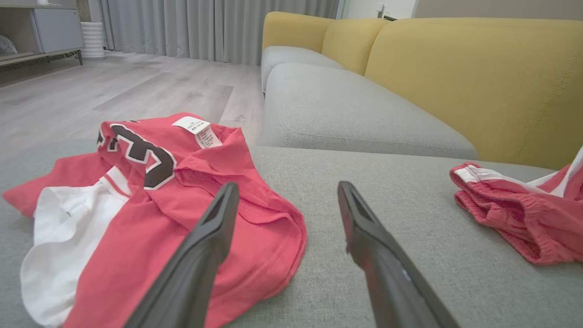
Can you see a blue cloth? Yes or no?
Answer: No.
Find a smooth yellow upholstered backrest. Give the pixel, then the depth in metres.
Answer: 468,78, 0.79 m
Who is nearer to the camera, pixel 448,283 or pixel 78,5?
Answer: Pixel 448,283.
